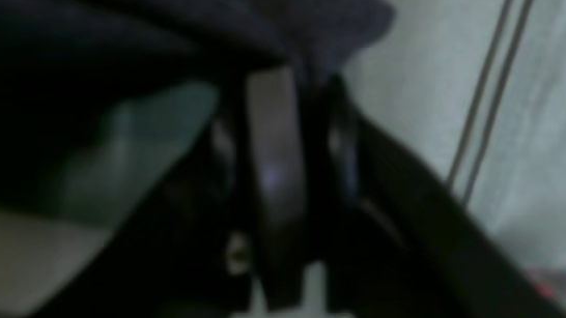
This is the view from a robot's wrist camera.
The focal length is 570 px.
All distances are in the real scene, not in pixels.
Checking: how far is the spot at (71,215) from the spot at (524,121)? A rough figure will do.
162 millimeters
Which is at a greater distance from the camera, the spot at (416,193) or the spot at (516,190)?
The spot at (516,190)
Estimate how far from the lens the spot at (524,121) is. A rough figure will do.
197 millimeters
What's the depth of the spot at (460,118) in this frame? A rough figure will do.
197 millimeters
Quick sanity check: the spot at (35,190) more than 100 millimeters out from the camera?
Yes
What distance separates the spot at (1,242) from the camera? A rough figure will do.
207 millimeters
does the spot at (71,215) exceed 90 millimeters in distance from the camera
Yes
